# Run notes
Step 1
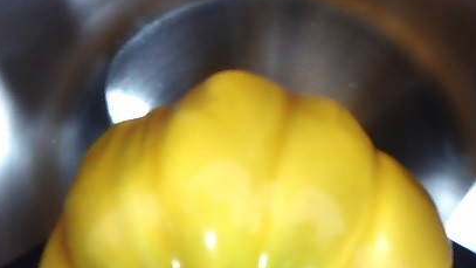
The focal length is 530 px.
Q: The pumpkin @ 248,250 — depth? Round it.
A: About 7 cm.
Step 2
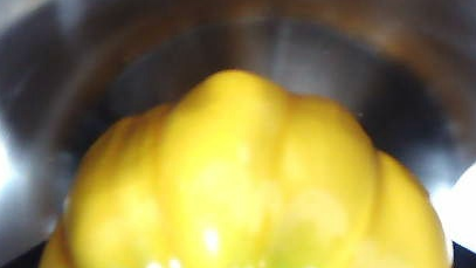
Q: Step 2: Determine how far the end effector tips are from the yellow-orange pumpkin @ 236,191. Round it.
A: My estimate: 5 cm.
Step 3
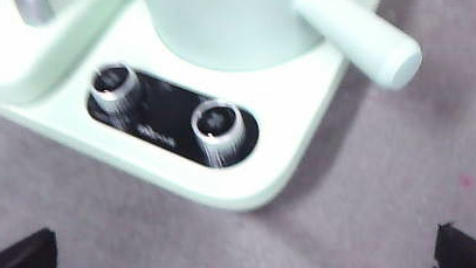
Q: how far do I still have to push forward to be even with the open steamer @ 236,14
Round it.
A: About 23 cm along the axis.
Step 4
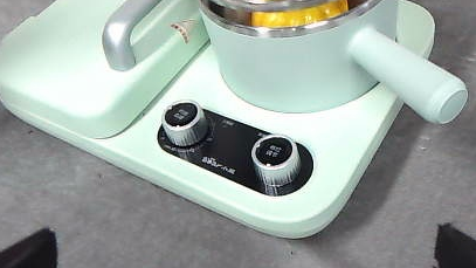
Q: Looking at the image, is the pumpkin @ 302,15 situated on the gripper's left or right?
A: I'm going with right.
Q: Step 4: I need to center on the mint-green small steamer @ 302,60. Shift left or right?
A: I'd say right.
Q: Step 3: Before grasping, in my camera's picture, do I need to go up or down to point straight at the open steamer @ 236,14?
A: Go up.
